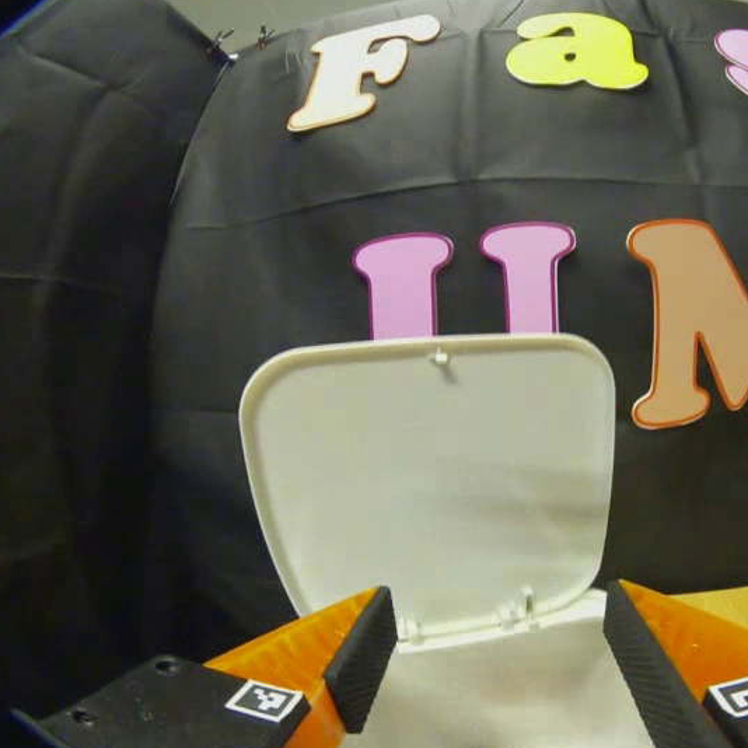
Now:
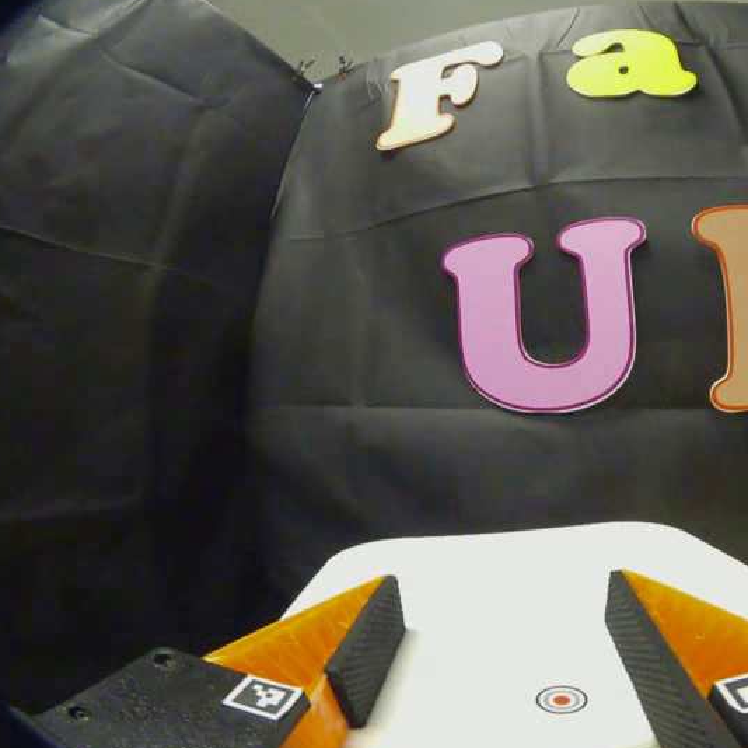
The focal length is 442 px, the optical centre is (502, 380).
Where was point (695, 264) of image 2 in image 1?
[625, 275]
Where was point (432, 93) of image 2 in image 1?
[354, 69]
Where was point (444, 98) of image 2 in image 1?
[367, 76]
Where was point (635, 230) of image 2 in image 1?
[564, 237]
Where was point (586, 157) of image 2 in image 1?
[517, 152]
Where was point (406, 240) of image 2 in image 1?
[315, 233]
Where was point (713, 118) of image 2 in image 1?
[659, 116]
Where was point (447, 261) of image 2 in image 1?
[359, 259]
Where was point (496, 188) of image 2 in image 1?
[416, 181]
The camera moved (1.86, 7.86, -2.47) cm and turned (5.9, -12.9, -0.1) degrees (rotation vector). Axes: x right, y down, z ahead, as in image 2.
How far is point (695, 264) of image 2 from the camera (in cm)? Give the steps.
In image 1: (625, 275)
Lens distortion: too large to triangulate
Estimated depth ≈ 53.2 cm
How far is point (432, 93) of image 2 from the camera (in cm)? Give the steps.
In image 1: (354, 69)
Lens distortion: too large to triangulate
Estimated depth ≈ 70.1 cm
